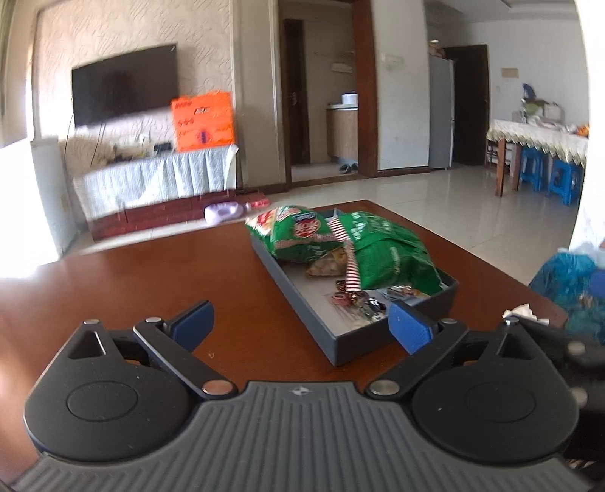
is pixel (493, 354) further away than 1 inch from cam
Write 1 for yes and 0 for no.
1
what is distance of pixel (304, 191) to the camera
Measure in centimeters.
Approximately 252.4 centimeters
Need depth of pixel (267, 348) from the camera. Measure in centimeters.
Approximately 27.5 centimeters
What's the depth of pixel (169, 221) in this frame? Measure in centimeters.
Approximately 190.0 centimeters
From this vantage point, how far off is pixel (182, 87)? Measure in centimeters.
Approximately 191.4 centimeters
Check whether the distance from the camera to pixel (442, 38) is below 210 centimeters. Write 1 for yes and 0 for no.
0
